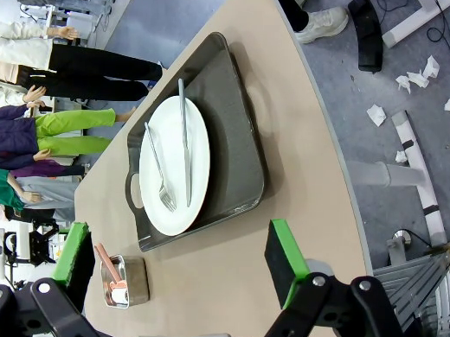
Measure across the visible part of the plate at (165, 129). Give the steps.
True span ≈ 26.0 cm
Edges: (174, 96), (174, 235)
Span in the image = 235 − 96 = 139 px
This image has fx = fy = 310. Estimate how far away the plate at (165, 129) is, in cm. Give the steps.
Depth = focal length × true span ÷ span in the image = 310 × 26.0 ÷ 139 = 58.0 cm
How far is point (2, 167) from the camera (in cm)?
239.4
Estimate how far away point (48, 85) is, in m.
2.048
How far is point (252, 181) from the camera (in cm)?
42.5
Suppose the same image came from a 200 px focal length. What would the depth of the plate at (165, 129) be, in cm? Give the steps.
Depth = focal length × true span ÷ span in the image = 200 × 26.0 ÷ 139 = 37.4 cm
